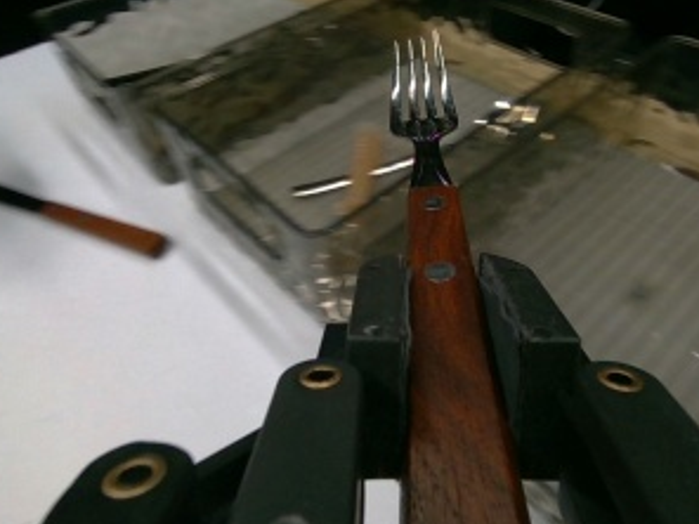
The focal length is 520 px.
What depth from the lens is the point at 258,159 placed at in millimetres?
372

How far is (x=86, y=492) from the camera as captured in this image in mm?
56

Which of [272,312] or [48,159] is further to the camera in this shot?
[48,159]

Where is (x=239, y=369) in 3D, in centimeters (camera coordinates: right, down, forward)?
(-5.5, 5.4, 26.5)

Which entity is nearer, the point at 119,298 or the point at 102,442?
the point at 102,442

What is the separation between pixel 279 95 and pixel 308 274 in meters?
0.181

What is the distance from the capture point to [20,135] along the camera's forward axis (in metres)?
0.432

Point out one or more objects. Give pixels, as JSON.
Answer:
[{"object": "fork", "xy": [423, 90]}]

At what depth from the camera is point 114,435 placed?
25.1cm

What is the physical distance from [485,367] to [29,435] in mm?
257

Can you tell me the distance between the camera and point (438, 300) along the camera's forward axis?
3.66 inches

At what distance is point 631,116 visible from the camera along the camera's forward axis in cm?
33.1

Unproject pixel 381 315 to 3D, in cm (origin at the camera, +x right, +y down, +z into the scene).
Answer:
(0.5, 0.8, 7.8)

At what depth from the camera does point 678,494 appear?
0.047m

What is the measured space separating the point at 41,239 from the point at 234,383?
0.183 m

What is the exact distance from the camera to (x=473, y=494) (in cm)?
6.2

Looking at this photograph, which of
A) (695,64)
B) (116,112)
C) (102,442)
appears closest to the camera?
(102,442)

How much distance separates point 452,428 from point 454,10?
0.412 metres
